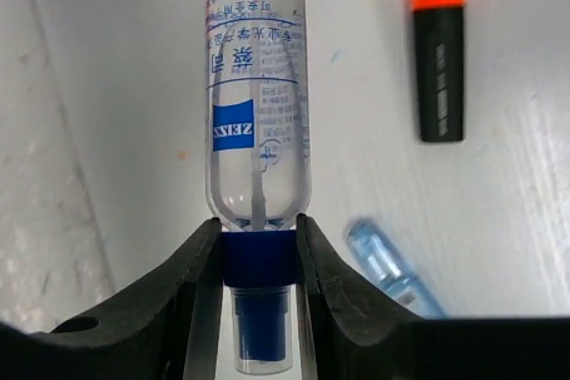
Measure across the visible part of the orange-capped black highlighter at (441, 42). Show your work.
True span ≈ 2.6 cm
Endpoints: (414, 42), (464, 42)
Span in the image = 464 - 414 = 50 px
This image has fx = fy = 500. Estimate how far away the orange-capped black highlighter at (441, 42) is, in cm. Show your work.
Depth = focal length * true span / span in the image = 500 * 2.6 / 50 = 26.0 cm
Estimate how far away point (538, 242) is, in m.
0.277
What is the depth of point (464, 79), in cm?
26.4
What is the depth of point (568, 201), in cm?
27.1
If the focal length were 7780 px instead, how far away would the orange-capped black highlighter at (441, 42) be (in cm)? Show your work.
Depth = focal length * true span / span in the image = 7780 * 2.6 / 50 = 404.6 cm
